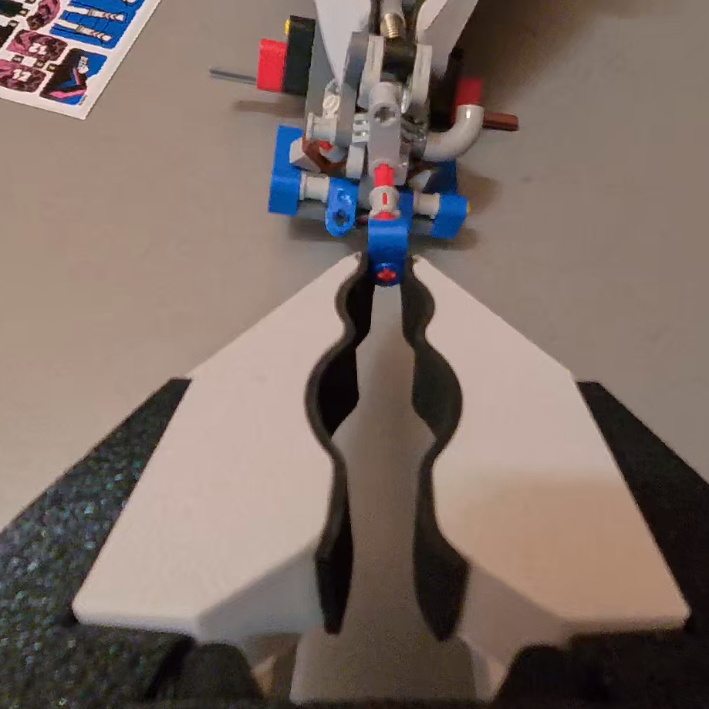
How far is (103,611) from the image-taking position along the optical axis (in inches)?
2.64

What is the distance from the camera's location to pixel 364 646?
0.504 feet

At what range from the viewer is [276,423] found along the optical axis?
0.294ft

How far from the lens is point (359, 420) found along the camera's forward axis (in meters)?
0.17

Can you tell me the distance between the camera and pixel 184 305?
0.19 metres

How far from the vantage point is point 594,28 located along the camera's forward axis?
0.754 ft

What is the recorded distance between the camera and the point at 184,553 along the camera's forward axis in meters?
0.07

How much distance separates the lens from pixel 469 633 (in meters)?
0.07

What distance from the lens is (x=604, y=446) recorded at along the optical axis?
84mm
